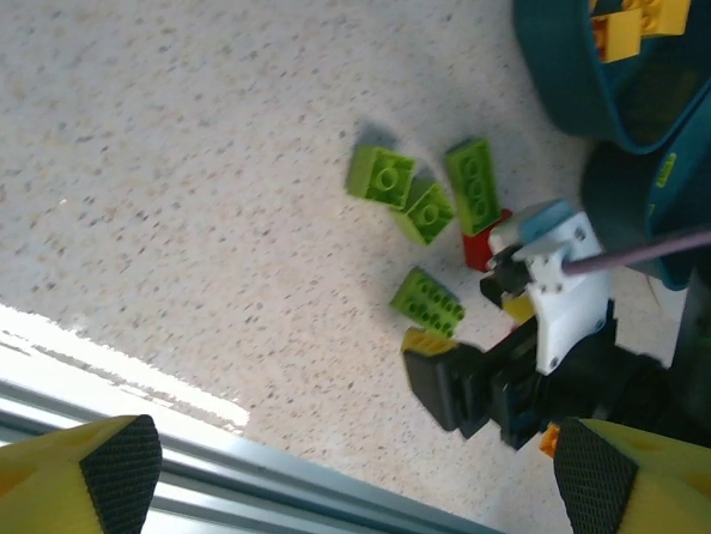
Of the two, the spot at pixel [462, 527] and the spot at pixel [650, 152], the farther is the spot at pixel [462, 527].
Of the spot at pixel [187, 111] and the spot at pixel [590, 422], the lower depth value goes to the spot at pixel [590, 422].
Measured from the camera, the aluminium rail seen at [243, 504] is 32 centimetres away.
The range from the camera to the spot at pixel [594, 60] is 28 centimetres.
